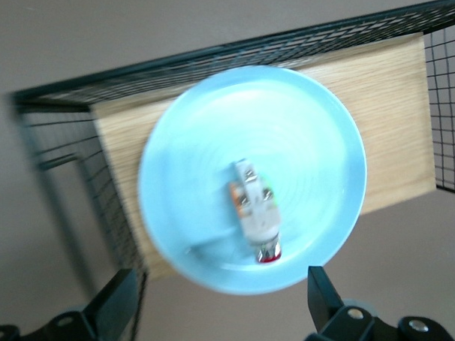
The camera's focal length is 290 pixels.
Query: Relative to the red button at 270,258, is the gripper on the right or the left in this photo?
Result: left
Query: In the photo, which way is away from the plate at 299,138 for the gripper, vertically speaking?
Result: down
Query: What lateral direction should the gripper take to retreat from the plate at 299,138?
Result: left
